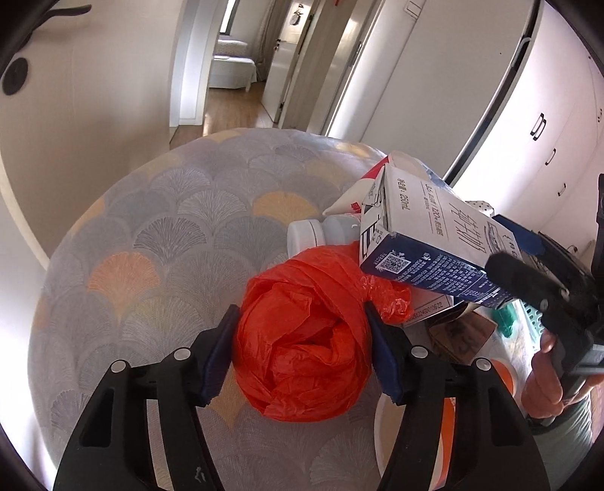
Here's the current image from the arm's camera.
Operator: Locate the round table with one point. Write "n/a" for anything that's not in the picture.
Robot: (158,241)
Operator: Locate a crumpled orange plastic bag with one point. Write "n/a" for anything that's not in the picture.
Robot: (302,340)
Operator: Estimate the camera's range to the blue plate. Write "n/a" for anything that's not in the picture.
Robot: n/a
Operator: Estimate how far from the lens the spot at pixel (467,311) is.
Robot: 141 mm.
